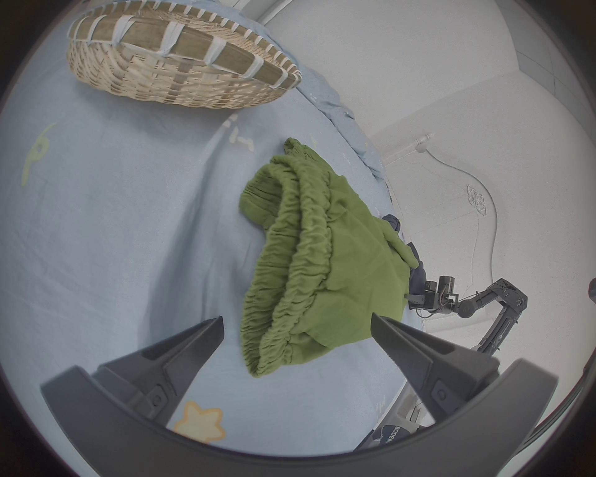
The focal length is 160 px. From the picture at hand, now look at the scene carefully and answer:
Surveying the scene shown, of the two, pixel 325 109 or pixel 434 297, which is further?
pixel 325 109

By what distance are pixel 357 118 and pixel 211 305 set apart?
194.4 centimetres

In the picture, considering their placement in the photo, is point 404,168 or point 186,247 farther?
point 404,168

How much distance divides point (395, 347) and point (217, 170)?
0.17m

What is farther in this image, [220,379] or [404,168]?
[404,168]

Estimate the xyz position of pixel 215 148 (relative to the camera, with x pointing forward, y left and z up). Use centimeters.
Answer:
(12.4, 7.4, 8.2)

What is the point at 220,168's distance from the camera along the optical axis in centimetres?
12.4

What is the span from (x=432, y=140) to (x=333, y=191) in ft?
5.09

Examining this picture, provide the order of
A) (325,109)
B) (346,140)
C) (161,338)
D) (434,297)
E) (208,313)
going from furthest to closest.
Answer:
(346,140)
(325,109)
(434,297)
(208,313)
(161,338)

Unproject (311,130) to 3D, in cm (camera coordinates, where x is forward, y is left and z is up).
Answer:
(33.4, -3.2, 25.3)

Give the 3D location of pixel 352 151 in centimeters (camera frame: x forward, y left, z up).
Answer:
(64.7, -24.5, 39.0)

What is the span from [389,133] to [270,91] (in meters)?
1.89

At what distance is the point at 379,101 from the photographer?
1194mm

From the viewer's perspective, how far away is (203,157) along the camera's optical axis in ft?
0.37

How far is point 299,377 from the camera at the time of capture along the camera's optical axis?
11.1cm

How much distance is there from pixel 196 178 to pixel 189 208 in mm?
26

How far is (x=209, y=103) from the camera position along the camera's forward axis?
0.09 m

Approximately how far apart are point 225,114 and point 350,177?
361 mm

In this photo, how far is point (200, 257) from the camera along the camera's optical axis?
0.09m

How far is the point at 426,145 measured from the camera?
969 mm

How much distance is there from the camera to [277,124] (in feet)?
0.74

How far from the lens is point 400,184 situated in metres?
1.09

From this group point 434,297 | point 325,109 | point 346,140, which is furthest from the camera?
point 346,140
